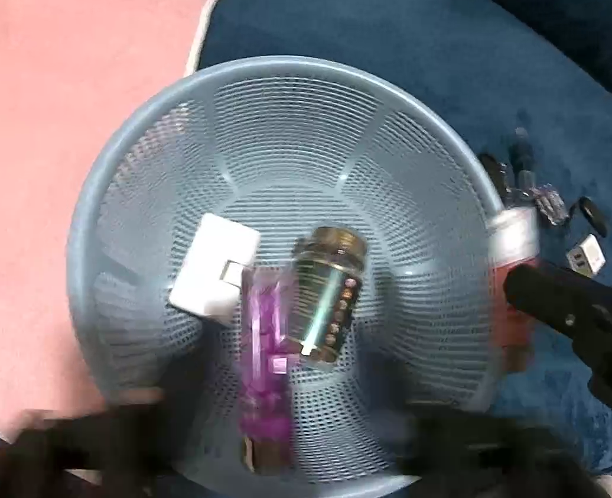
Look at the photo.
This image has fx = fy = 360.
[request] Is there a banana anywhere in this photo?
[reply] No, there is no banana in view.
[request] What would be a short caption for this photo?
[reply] Small items in a grey-blue plastic basket
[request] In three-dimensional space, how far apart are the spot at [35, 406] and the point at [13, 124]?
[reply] ~0.218 metres
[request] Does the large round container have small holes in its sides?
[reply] Yes, its sides are perforated with many small holes.
